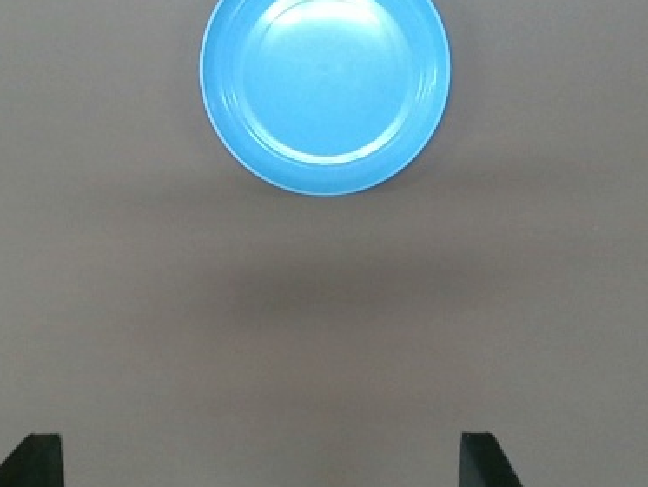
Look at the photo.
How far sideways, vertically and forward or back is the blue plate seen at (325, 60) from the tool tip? 1.0 in right, then 5.4 in up, then 15.4 in forward.
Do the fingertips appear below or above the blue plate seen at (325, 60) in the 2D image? Below.
